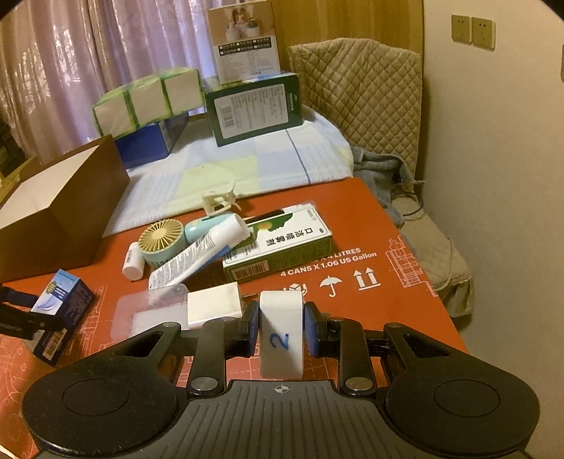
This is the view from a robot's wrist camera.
1. Tell me: is the green carton located at [278, 247] closer to or farther from the camera than the white plug adapter?
Farther.
2. Up or down: where is the white plug adapter in the image relative to the green carton located at [278, 247]?
Down.
3. Is a finger opening of 99 mm wide enough for the green carton located at [278, 247]?
Yes.
